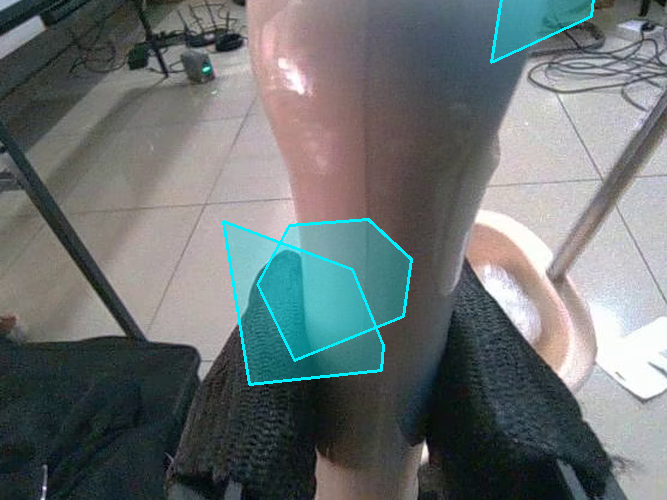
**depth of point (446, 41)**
6.1 cm

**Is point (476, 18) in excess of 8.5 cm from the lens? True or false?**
false

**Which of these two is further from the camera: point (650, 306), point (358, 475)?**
point (650, 306)

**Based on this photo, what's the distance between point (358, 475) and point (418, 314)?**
3.9 cm

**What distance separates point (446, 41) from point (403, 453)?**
6.4 cm

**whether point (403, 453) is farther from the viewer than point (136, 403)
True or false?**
false

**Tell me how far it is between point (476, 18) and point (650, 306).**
104.2 cm

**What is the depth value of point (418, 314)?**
6.0 cm

